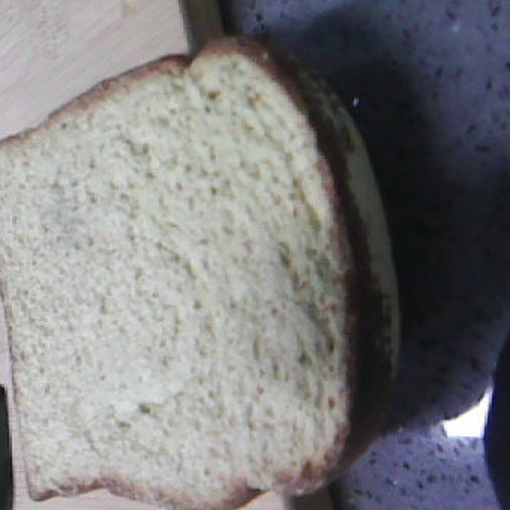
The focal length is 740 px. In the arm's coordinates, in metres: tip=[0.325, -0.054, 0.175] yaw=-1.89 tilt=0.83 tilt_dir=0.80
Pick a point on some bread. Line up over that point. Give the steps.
Bread: pixel (174, 282)
Going straight down, the gripper lands at: (464, 350)
Gap right in the picture ≈ -0.058 m
Gap up in the picture ≈ 0.015 m
Picture right, in the arm's axes = (cos(yaw), sin(yaw)) = (cos(-1.89), sin(-1.89)) = (-0.314, -0.949)
Picture up, in the arm's axes = (-sin(yaw), cos(yaw)) = (0.949, -0.314)
Move = gap right · picture right + gap up · picture up = -0.058 · (-0.314, -0.949) + 0.015 · (0.949, -0.314) = (0.032, 0.050) m
Goal = tip + move = (0.325, -0.054) + (0.032, 0.050) = (0.357, -0.004) m
Distance to move = √(0.032² + 0.050²) = 0.059 m
Lined up before moving (within 0.02 m)? 0.059 ≥ 0.02, so no
